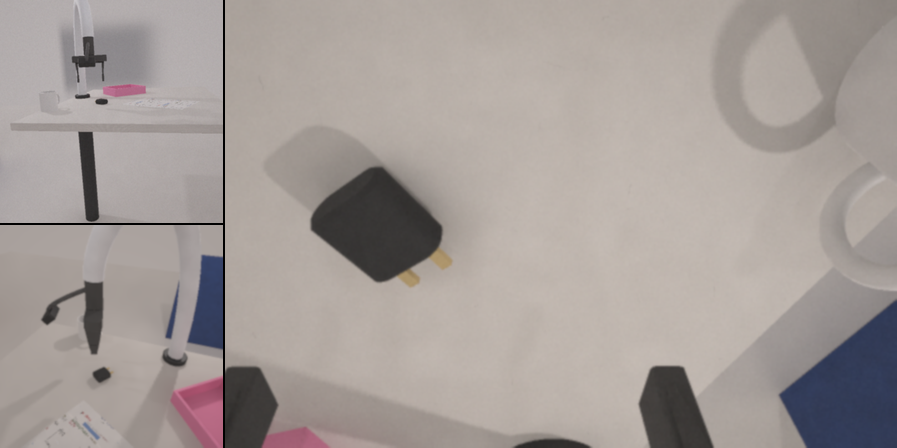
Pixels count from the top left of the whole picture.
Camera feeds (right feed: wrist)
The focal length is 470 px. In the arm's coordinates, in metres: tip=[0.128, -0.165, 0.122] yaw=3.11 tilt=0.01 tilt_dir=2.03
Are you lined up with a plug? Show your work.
Plug: pixel (380, 227)
Where the gripper would land: (470, 172)
Offset right in the image: about -0.041 m
Offset up in the image: about -0.013 m
Image right, in the arm's axes = (cos(yaw), sin(yaw)) = (cos(3.11), sin(3.11)) = (-1.000, 0.032)
Image up, in the arm's axes = (-sin(yaw), cos(yaw)) = (-0.032, -1.000)
Move = offset right * image right + offset up * image up = -0.041 * (-1.000, 0.032) + (-0.013) * (-0.032, -1.000) = (0.041, 0.012) m
New position = tip + move = (0.128, -0.165) + (0.041, 0.012) = (0.169, -0.153) m
Distance to move = sqrt(0.041^2 + 0.012^2) = 0.043 m
Lined up (within 0.02 m)? 0.043 >= 0.02, so no
